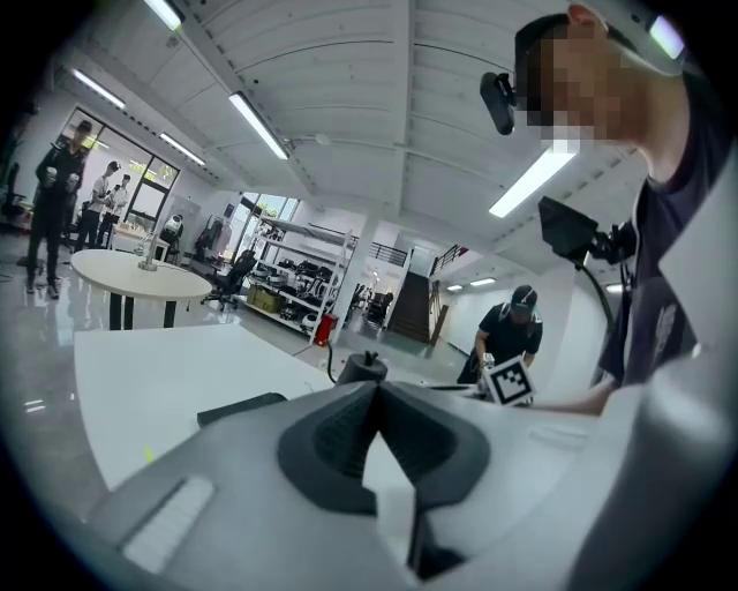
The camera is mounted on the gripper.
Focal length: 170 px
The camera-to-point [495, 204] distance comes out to 4.9 ft.
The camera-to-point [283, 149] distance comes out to 5.7 ft.
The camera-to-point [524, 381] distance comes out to 0.6 ft.
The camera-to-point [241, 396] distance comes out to 1.0 ft.
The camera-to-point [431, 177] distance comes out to 6.6 ft.
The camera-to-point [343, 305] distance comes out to 10.0 ft.
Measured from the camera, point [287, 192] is 10.8 ft away.
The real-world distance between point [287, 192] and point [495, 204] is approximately 12.8 ft.
